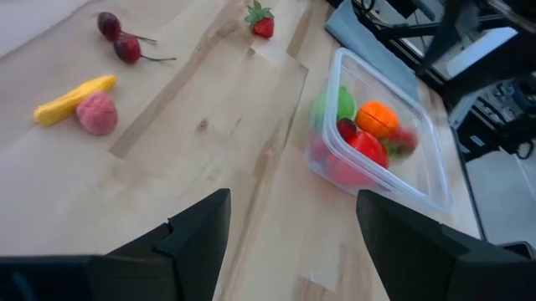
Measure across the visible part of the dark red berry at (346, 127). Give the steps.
Real size ~ 2.2 cm
Opposite edges: (341, 119), (353, 137)
Size in pixels = sqrt((353 - 341)**2 + (137 - 119)**2) = 22 px
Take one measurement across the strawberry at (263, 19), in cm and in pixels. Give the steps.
Real size ~ 3.5 cm
Opposite edges: (248, 14), (273, 23)
Size in pixels = sqrt((273 - 248)**2 + (23 - 14)**2) = 27 px
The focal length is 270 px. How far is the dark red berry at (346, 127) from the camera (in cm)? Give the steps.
Depth = focal length * real size / size in pixels = 270 * 2.2 / 22 = 27.0 cm
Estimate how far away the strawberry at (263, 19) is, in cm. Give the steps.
Depth = focal length * real size / size in pixels = 270 * 3.5 / 27 = 35.0 cm
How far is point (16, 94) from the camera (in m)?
0.183
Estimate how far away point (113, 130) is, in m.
0.206
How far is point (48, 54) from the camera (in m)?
0.208
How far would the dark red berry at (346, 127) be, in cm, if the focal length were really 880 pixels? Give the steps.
Depth = focal length * real size / size in pixels = 880 * 2.2 / 22 = 88.0 cm
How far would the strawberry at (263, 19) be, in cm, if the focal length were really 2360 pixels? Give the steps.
Depth = focal length * real size / size in pixels = 2360 * 3.5 / 27 = 305.9 cm
